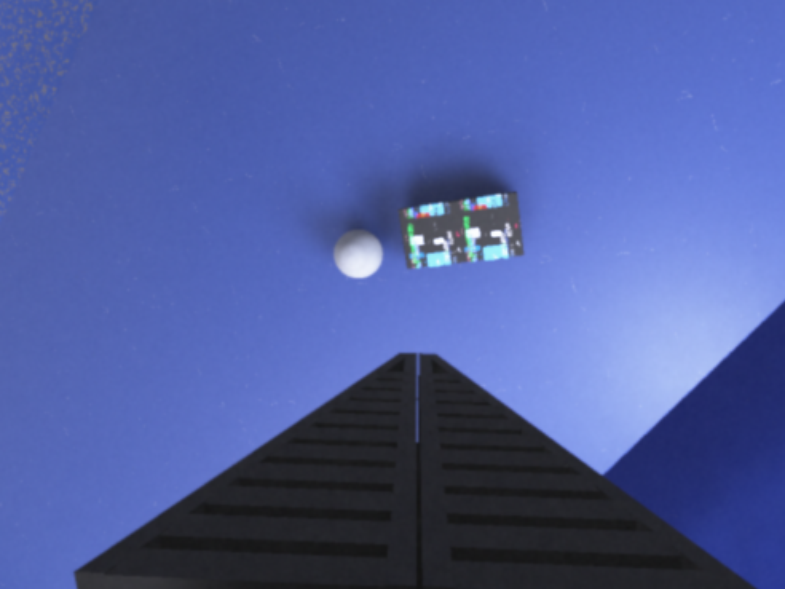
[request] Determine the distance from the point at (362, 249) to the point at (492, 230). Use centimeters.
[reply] ~13 cm
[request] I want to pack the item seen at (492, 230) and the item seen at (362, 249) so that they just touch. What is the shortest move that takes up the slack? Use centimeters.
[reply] ~3 cm
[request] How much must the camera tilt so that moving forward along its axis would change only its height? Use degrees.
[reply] ~19 degrees
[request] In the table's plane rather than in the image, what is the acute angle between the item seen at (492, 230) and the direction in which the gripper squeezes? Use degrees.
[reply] ~10 degrees
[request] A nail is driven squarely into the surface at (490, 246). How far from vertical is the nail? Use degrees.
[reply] ~0 degrees
